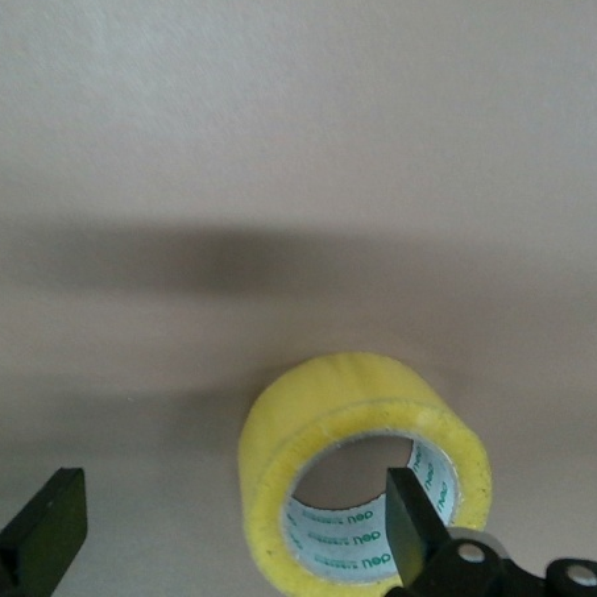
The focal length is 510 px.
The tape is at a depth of 201 millimetres.
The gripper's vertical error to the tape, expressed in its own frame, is 13 millimetres up.
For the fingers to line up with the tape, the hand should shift 35 millimetres right.
